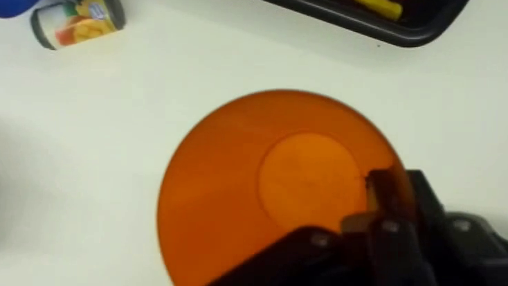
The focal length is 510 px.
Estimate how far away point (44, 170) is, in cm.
37.2
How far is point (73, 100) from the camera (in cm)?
36.2
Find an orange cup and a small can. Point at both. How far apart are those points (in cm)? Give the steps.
Orange cup: pixel (215, 192), depth ~ 18.0 cm
Small can: pixel (79, 18), depth ~ 32.3 cm
Gap in the image plane ~ 14.6 cm
Depth gap = 32.3 - 18.0 = 14.3 cm
Straight-line distance = sqrt(gap in the image plane**2 + depth gap**2) = sqrt(14.6**2 + 14.3**2) = 20.4 cm
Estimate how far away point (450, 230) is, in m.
0.13
